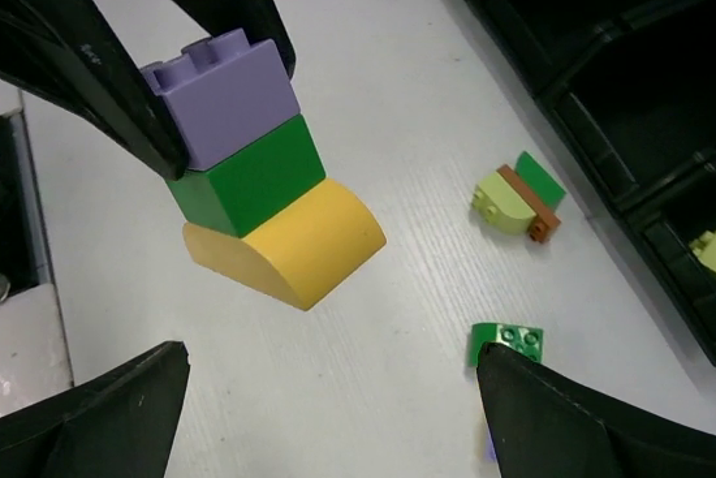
Prompt: Under the convention that brightness falls off with distance from the lens in a depth image, which object shows up more brightly, the dark green lego at (521, 337) or the green brick at (228, 198)?
1. the green brick 2. the dark green lego
Response: 1

Prompt: If the image were flipped so that up becomes down, which side of the lilac brick at (225, 93) would the dark green lego at (521, 337) be on, left or right?
1. right 2. left
Response: 1

Prompt: With the photo rotated by two full turns, is the green brick at (228, 198) to the right or left of the dark green lego at (521, 337)?
1. right 2. left
Response: 2

Prompt: Rotating the image by a full turn, which half holds the lilac brick at (225, 93), right or left?
1. right 2. left
Response: 2

Prompt: Cutting a taut straight cable from the camera to each object, which object, the dark green lego at (521, 337) or the green brick at (228, 198), gets the longer cable?
1. the dark green lego 2. the green brick
Response: 1

